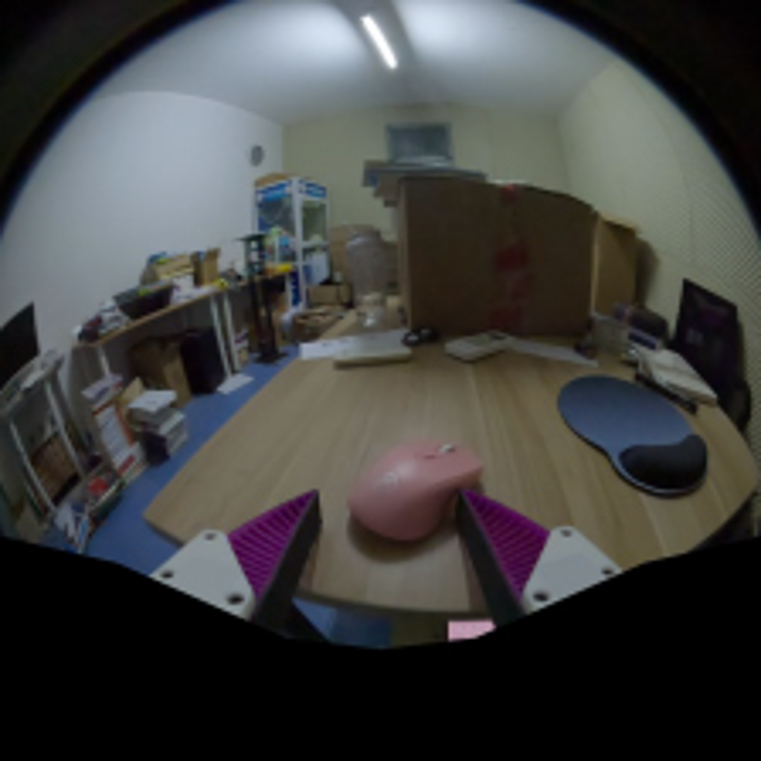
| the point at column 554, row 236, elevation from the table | 0.21 m |
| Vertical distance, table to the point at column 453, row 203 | 0.26 m |
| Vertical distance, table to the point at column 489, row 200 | 0.27 m |
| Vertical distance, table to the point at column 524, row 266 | 0.14 m |
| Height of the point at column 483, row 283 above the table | 0.10 m |
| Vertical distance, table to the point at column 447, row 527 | 0.00 m |
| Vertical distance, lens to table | 0.17 m |
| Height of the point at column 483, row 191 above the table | 0.29 m |
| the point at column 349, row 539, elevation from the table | 0.00 m |
